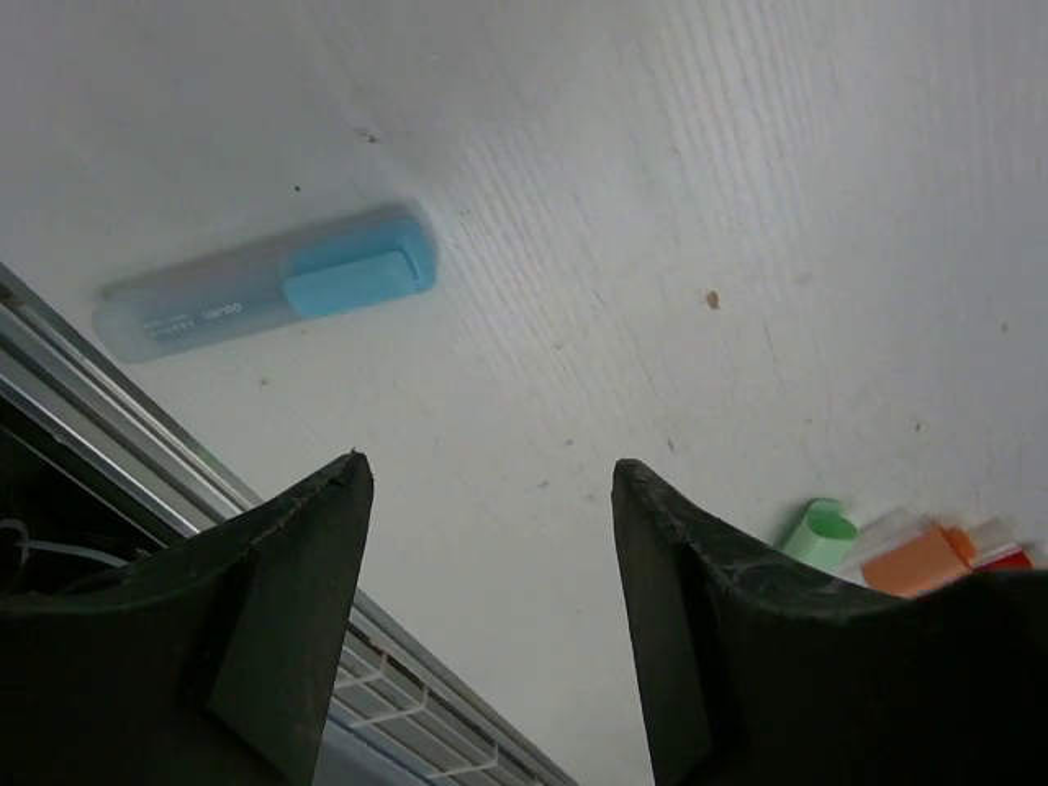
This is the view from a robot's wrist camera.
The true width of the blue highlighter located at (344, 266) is 3 centimeters.
